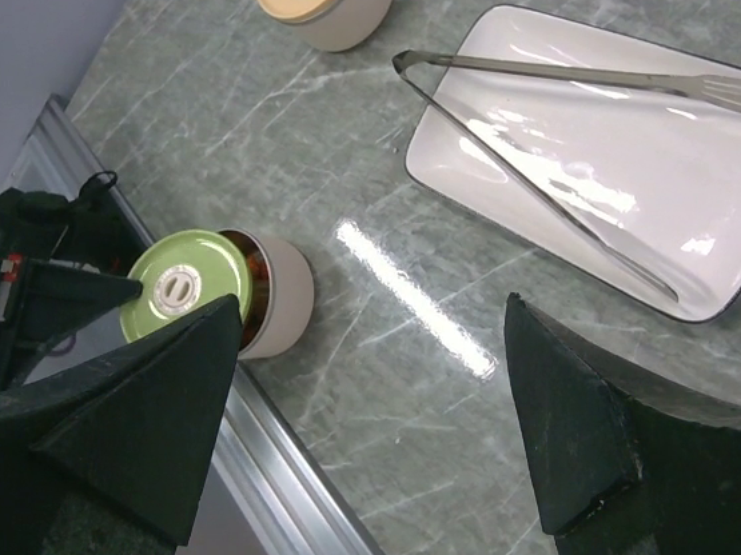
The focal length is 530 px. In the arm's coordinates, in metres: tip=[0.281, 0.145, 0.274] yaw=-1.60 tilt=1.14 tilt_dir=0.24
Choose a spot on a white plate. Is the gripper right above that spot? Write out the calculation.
White plate: at (702, 180)
Going straight down, the gripper lands at: (565, 333)
Error right in the image ~ 0.094 m
Error up in the image ~ 0.094 m
Image right, in the arm's axes = (cos(yaw), sin(yaw)) = (cos(-1.60), sin(-1.60)) = (-0.029, -1.000)
Image up, in the arm's axes = (-sin(yaw), cos(yaw)) = (1.000, -0.029)
Move = error right * image right + error up * image up = 0.094 * (-0.029, -1.000) + 0.094 * (1.000, -0.029) = (0.091, -0.097) m
Goal = tip + move = (0.281, 0.145) + (0.091, -0.097) = (0.372, 0.048) m
Distance to move = sqrt(0.091**2 + (-0.097)**2) = 0.133 m
Lined up (within 0.02 m)? 0.133 >= 0.02, so no
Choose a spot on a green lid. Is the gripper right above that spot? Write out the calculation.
Green lid: at (192, 267)
Going straight down, the gripper lands at: (565, 333)
Error right in the image ~ -0.282 m
Error up in the image ~ 0.055 m
Image right, in the arm's axes = (cos(yaw), sin(yaw)) = (cos(-1.60), sin(-1.60)) = (-0.029, -1.000)
Image up, in the arm's axes = (-sin(yaw), cos(yaw)) = (1.000, -0.029)
Move = error right * image right + error up * image up = -0.282 * (-0.029, -1.000) + 0.055 * (1.000, -0.029) = (0.063, 0.280) m
Goal = tip + move = (0.281, 0.145) + (0.063, 0.280) = (0.344, 0.425) m
Distance to move = sqrt(0.063**2 + 0.280**2) = 0.287 m
Lined up (within 0.02 m)? 0.287 >= 0.02, so no
